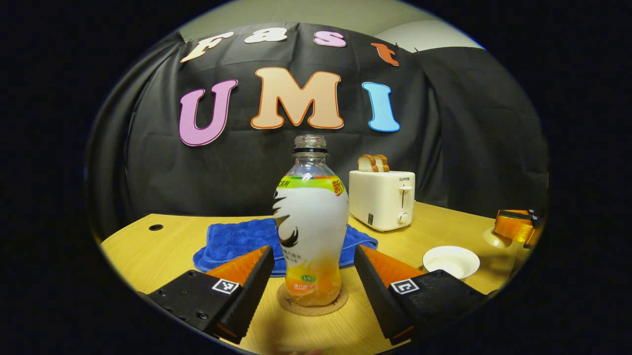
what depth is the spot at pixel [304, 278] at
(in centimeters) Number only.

11.4

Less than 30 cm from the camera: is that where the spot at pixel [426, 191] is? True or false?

false

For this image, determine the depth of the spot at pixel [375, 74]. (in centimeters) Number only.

61.7

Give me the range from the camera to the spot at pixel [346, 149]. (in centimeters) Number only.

64.1

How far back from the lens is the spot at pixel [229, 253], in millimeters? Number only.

211

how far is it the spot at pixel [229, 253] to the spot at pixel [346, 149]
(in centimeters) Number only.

58.4

